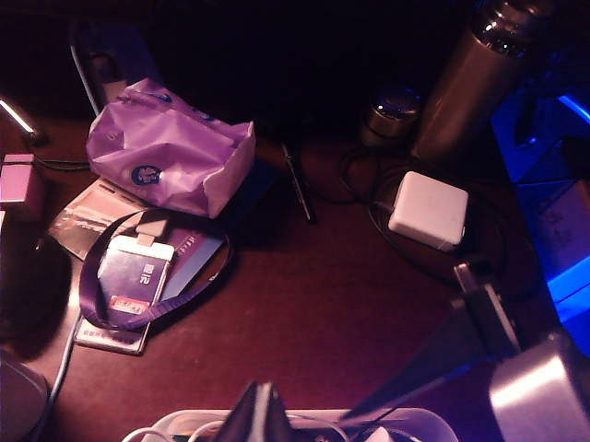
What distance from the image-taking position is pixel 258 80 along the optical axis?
1.868 feet

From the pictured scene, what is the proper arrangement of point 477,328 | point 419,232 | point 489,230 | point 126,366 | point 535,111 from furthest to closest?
1. point 535,111
2. point 489,230
3. point 419,232
4. point 126,366
5. point 477,328

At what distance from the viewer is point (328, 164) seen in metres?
0.525

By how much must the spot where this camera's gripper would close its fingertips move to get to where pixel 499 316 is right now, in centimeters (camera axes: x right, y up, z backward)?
(9.7, -0.4, -9.4)

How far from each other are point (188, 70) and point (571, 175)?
1.723ft

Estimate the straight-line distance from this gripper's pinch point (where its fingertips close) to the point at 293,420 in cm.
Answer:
23.4

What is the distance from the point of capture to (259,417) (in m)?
0.080

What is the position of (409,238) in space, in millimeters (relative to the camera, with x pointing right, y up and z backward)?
(123, -18, -482)

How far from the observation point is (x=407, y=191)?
48.6cm

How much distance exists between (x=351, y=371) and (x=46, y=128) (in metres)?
0.431

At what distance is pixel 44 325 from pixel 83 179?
0.161 metres

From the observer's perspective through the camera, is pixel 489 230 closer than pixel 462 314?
No

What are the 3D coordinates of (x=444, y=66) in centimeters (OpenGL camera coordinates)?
(15.6, 17.1, -46.1)

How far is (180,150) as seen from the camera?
1.266 ft

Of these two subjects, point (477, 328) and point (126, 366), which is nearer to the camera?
point (477, 328)

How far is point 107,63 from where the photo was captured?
45.1cm

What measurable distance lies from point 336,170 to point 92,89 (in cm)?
28.4

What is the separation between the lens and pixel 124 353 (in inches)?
14.73

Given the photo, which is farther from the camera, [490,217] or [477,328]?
[490,217]

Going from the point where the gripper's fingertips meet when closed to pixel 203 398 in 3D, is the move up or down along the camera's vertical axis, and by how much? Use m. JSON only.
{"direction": "down", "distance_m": 0.116}

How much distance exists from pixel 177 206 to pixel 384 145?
0.898 feet

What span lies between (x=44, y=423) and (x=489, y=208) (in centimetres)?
51.6

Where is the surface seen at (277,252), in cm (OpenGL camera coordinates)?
(-2.8, -3.3, -45.0)

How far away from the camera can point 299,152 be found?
0.526m

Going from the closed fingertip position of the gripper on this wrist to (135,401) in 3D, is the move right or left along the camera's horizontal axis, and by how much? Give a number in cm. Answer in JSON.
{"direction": "left", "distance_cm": 13.2}

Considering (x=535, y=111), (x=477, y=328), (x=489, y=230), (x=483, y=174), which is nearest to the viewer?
(x=477, y=328)

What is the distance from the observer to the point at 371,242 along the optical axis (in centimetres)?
47.6
